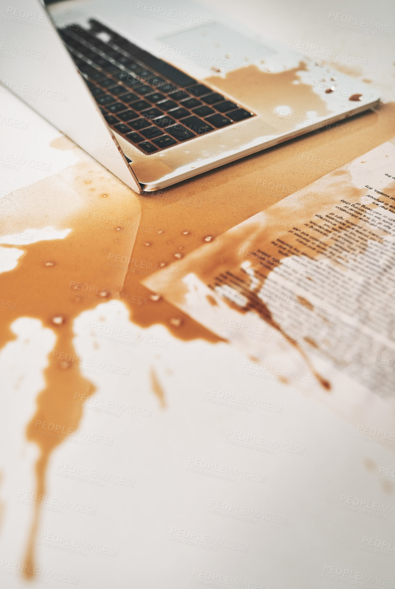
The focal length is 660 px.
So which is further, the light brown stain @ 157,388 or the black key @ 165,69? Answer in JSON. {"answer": "black key"}
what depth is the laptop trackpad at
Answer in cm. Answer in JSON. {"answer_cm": 75.5}
